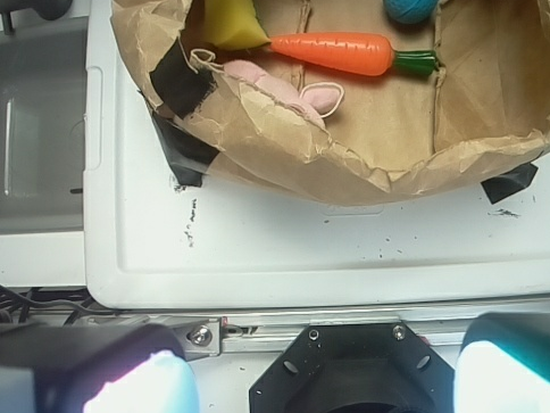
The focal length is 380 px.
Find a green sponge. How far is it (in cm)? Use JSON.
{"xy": [227, 14], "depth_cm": 25.4}
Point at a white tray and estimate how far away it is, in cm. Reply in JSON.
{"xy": [349, 245], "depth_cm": 27.4}
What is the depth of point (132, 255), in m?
0.278
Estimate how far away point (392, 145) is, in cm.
27.9
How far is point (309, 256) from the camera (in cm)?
27.4
